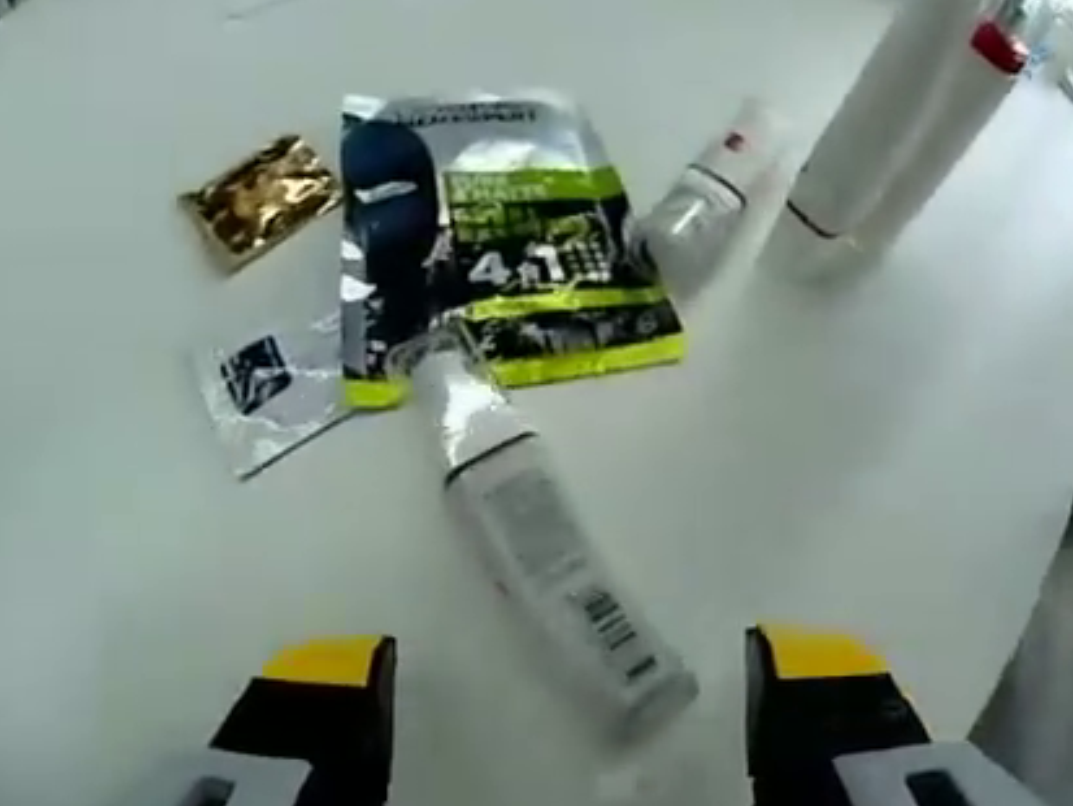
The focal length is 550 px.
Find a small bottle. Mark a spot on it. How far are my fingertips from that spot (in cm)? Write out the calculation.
Where the fingertips would meet: pixel (555, 597), depth ≈ 12.4 cm
Small bottle: pixel (510, 503), depth ≈ 13.3 cm
Ahead = object depth - fingertip depth = 13.3 - 12.4 = 0.9 cm
Right of the fingertips ≈ -1.1 cm
Down from the fingertips ≈ -2.1 cm
Straight-line distance = sqrt(ahead^2 + right^2 + down^2) = sqrt(0.9^2 + (-1.1)^2 + (-2.1)^2) = 2.5 cm
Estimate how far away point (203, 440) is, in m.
0.154
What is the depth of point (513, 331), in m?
0.184
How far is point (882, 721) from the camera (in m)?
0.065
